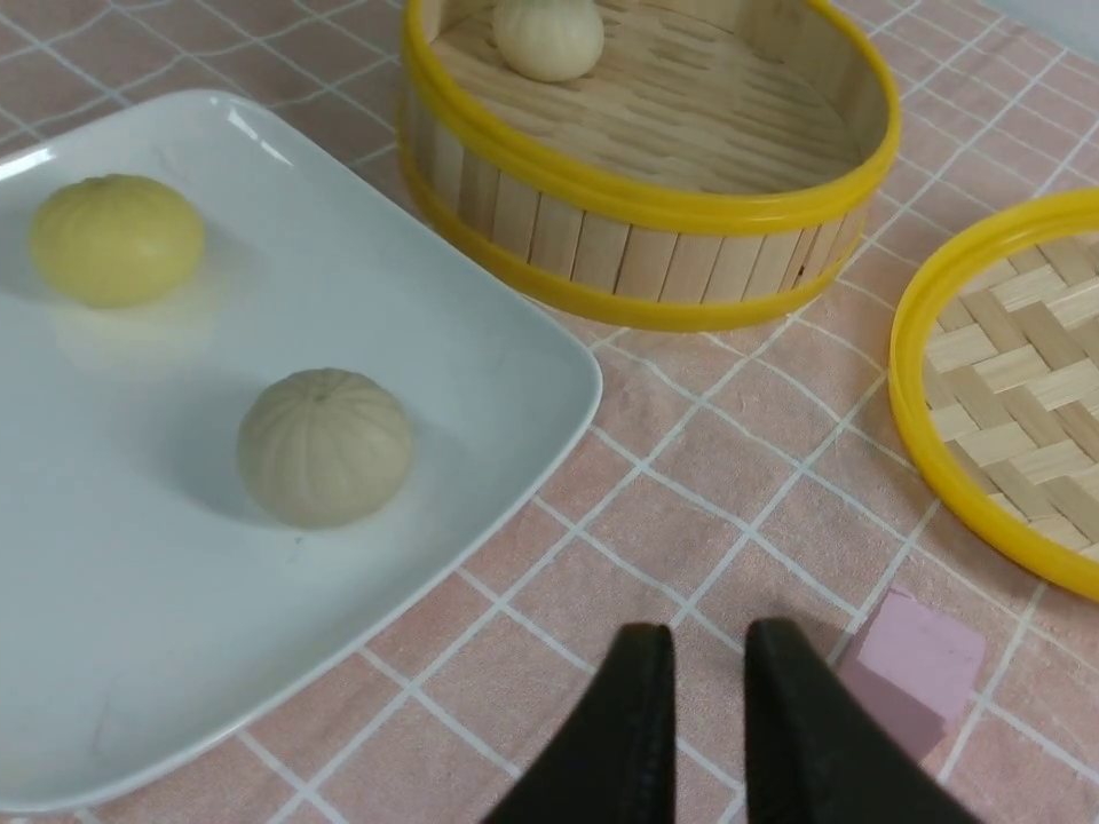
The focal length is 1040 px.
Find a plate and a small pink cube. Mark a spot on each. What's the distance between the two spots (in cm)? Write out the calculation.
Plate: at (131, 613), depth ≈ 30.5 cm
Small pink cube: at (909, 665), depth ≈ 31.3 cm
Offset across the image ≈ 23.0 cm
Depth offset = 31.3 − 30.5 = 0.8 cm
Distance = √(offset across the image² + depth offset²) = √(23.0² + 0.8²) = 23.0 cm
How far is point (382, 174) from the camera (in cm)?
46.5
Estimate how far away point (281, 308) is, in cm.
39.5
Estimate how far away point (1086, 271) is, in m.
0.47
